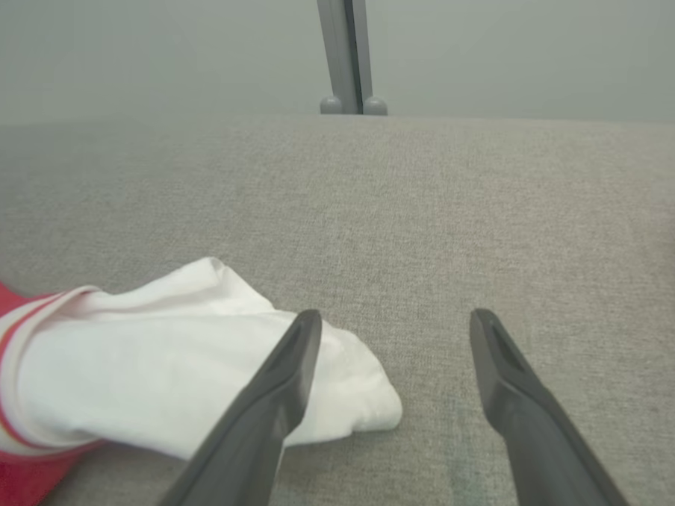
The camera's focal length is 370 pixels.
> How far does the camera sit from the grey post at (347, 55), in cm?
60.4 centimetres
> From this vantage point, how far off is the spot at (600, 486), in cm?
5.0 centimetres
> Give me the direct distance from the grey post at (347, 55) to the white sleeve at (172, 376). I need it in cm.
60.6 centimetres
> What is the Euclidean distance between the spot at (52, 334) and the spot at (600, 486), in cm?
13.6 centimetres
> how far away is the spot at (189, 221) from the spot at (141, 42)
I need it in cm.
58.7 centimetres
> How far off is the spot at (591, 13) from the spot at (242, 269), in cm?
56.8 centimetres
